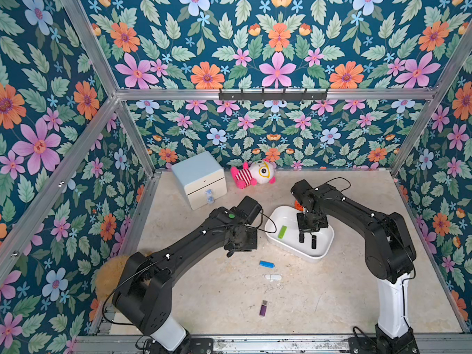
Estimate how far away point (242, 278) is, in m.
0.899
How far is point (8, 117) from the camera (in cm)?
57.8
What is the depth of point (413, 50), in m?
0.850
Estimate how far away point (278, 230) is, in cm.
101.2
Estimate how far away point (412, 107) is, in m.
1.016
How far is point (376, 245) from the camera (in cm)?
54.0
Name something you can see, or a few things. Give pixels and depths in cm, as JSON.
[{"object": "black hook rail", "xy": [263, 96], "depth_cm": 94.1}, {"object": "white pink fish plush", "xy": [255, 173], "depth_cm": 111.9}, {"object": "purple usb drive", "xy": [262, 311], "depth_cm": 82.8}]
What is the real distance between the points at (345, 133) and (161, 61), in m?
0.772
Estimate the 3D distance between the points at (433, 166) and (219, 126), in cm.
87.8
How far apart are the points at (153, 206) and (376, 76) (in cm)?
101.5
